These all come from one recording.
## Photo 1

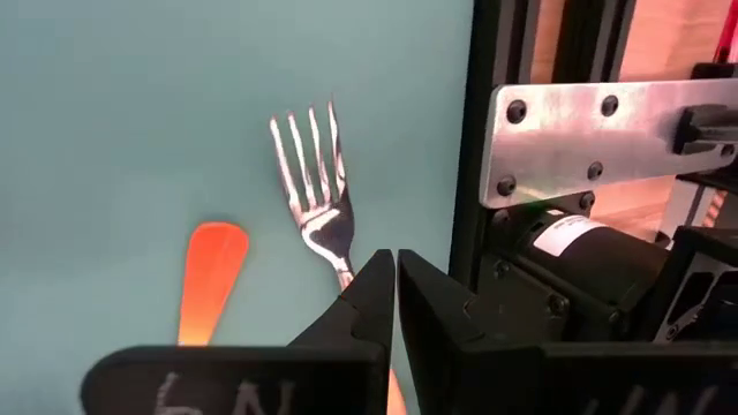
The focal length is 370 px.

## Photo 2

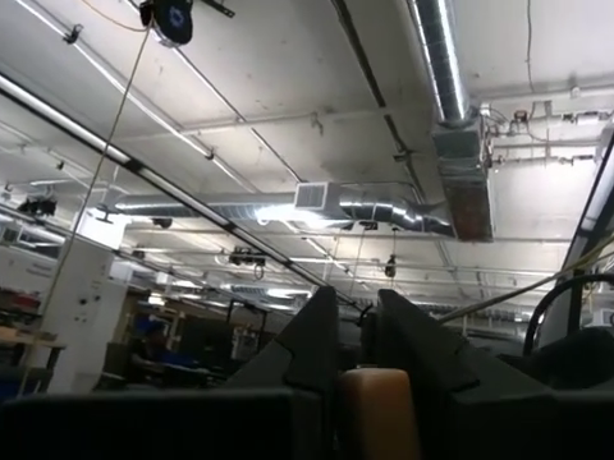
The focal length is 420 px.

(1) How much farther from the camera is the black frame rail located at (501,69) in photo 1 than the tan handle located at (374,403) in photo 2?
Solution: 8 centimeters
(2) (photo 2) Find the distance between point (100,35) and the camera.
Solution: 288 centimeters
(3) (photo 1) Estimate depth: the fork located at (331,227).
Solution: 15 centimeters
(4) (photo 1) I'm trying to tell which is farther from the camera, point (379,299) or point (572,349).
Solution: point (379,299)
